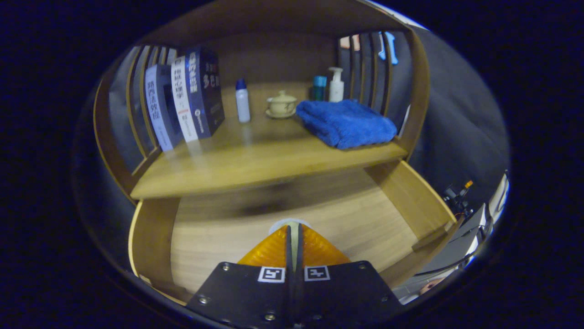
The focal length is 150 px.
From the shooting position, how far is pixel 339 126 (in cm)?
21.5

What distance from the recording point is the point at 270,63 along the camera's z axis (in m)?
0.33

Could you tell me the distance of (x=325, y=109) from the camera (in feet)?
0.85

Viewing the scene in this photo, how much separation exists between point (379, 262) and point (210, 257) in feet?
0.93

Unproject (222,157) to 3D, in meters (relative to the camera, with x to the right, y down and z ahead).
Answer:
(-0.117, -0.024, 0.220)

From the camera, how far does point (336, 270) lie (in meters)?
0.07

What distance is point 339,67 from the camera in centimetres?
36.1

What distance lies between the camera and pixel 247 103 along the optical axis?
0.33m

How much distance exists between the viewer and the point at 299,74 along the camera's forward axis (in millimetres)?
380

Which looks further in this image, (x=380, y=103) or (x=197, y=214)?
(x=380, y=103)

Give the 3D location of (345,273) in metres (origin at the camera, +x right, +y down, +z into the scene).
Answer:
(0.028, 0.066, 0.061)

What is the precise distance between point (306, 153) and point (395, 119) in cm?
25.0

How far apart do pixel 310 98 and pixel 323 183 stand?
0.33m

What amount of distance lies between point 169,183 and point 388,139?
0.39 m

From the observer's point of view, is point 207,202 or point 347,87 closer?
point 207,202

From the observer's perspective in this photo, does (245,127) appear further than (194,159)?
Yes

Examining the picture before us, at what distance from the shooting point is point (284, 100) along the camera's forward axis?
0.33 meters
